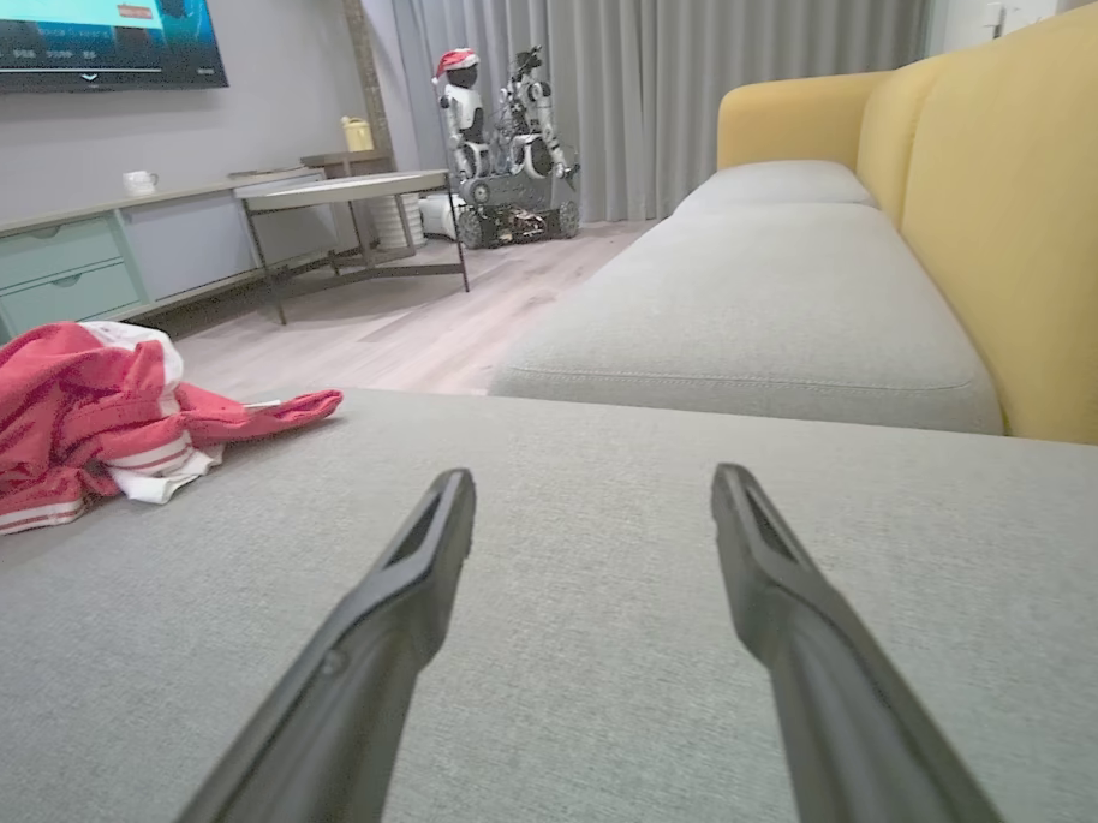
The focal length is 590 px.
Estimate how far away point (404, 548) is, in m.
0.091
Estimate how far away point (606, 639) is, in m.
0.257
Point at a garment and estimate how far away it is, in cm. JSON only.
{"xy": [45, 431], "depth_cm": 39.0}
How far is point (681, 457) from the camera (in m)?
0.392
